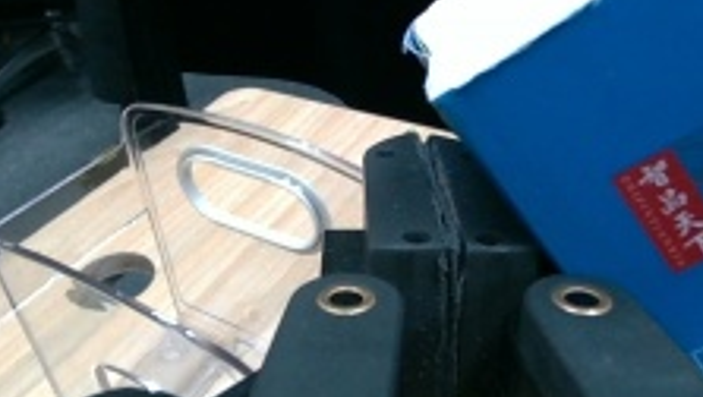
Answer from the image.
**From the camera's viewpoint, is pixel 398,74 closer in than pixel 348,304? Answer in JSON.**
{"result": false}

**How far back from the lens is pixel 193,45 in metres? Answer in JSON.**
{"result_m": 1.6}

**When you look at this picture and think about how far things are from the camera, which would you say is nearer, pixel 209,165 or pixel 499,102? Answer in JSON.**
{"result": "pixel 499,102"}

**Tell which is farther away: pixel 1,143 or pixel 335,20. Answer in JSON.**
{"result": "pixel 1,143"}

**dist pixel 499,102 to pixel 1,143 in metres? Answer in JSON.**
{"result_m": 2.0}

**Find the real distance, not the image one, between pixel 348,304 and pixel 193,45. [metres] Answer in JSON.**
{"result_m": 1.6}

